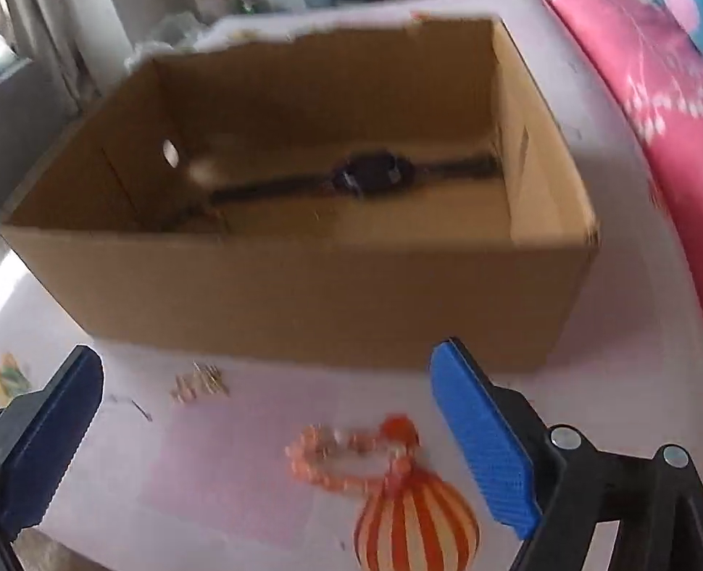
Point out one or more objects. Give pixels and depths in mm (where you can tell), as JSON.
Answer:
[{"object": "dark watch", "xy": [367, 175], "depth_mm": 329}, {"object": "printed striped balloon", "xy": [414, 534], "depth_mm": 191}, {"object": "orange beaded bracelet", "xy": [348, 458]}]

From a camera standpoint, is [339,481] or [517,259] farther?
[339,481]

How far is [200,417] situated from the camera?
0.240 meters

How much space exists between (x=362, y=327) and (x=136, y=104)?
272 mm

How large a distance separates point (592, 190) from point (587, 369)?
0.144 metres

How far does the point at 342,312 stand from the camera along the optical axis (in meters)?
0.192

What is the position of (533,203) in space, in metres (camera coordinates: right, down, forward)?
(0.102, -0.042, 0.230)

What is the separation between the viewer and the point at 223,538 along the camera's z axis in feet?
0.643

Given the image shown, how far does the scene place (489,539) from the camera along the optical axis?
0.605 feet

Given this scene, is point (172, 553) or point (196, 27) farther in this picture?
point (196, 27)

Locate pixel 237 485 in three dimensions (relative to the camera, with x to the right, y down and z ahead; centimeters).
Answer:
(-5.5, 10.7, 21.4)

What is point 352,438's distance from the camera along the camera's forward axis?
22.3 cm

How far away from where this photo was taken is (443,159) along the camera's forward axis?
1.150ft

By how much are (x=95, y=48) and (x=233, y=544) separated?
1.970m

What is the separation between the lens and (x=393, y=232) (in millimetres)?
307

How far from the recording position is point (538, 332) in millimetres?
190

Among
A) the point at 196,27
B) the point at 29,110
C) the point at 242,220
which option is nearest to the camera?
the point at 242,220

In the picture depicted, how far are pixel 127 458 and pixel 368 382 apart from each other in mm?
147
